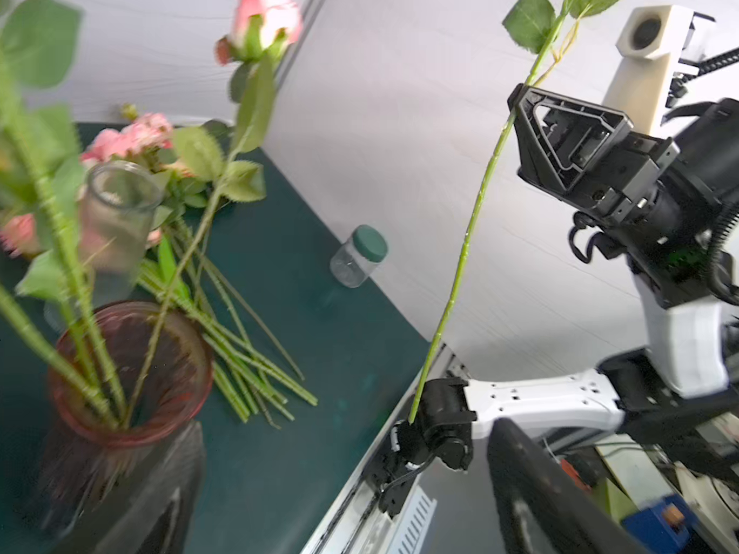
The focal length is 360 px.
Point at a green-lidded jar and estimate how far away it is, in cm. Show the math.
Pixel: (358, 261)
Edge pixels: (339, 281), (379, 232)
Apparent size = √((379 - 339)² + (281 - 232)²) = 63 px
Physical size ≈ 12.9 cm
Depth = focal length × physical size / apparent size = 360 × 12.9 / 63 = 73.7 cm
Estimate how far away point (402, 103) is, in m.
0.799
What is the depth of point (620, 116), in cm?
24.4
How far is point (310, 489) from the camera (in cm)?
46.3
